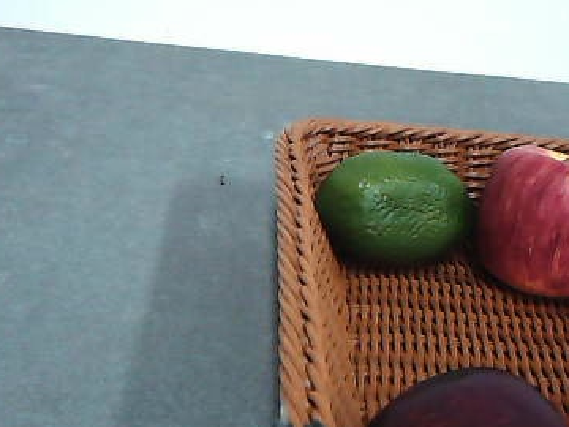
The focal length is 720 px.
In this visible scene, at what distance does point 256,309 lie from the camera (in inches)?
13.78

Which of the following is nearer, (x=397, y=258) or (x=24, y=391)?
(x=24, y=391)

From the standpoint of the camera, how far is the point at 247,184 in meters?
0.471

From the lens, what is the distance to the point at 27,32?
0.709 metres

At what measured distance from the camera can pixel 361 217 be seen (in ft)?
1.127

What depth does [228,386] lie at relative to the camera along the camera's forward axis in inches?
11.79

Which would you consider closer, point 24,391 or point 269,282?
point 24,391

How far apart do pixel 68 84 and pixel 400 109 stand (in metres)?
0.276

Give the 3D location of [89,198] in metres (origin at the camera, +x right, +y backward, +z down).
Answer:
(-0.116, -0.433, -0.009)

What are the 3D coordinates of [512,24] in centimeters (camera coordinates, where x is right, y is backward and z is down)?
(22.3, -71.5, -18.3)

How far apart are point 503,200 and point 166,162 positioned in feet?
0.775

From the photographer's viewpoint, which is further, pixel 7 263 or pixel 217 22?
pixel 217 22

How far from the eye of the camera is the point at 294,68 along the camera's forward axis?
697 mm

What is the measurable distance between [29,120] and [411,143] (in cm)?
28.0

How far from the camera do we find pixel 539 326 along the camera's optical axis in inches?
13.40

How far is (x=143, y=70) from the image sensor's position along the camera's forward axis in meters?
0.647

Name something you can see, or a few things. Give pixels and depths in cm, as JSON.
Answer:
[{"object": "green fruit", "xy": [395, 206], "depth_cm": 34.4}, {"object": "red apple", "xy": [553, 219], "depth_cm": 32.5}, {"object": "basket", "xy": [294, 260], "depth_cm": 27.1}]

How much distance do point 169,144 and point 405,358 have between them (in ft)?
0.880
